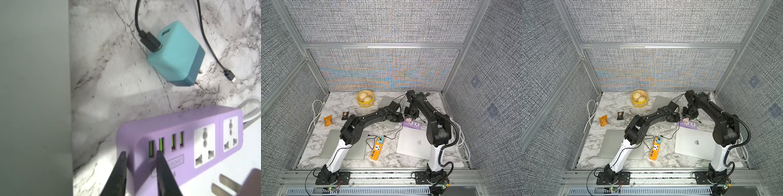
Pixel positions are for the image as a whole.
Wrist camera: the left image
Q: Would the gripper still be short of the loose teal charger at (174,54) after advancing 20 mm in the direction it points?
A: yes
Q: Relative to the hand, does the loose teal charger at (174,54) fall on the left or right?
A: right
